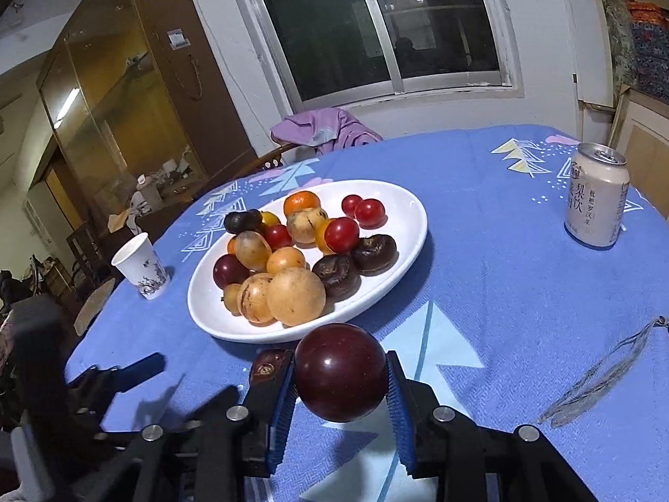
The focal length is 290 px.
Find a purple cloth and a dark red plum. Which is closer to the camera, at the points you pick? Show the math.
Purple cloth: pixel (326, 127), depth ≈ 100.1 cm
Dark red plum: pixel (340, 372), depth ≈ 9.9 cm
Compare the depths: 9.9 < 100.1
Answer: dark red plum
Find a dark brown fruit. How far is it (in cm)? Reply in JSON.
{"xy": [267, 365], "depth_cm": 20.2}
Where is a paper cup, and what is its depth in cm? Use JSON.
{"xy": [142, 266], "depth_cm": 34.5}
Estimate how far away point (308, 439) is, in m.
0.173
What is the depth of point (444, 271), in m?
0.247
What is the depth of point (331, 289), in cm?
23.5
